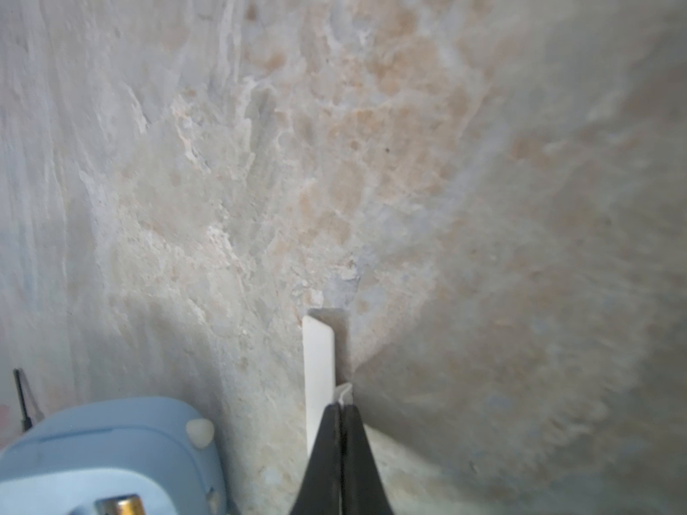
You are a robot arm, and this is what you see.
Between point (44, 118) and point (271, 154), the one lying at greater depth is point (44, 118).
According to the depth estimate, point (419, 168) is 7.6 cm from the camera.
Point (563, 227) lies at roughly 6.2 cm from the camera.
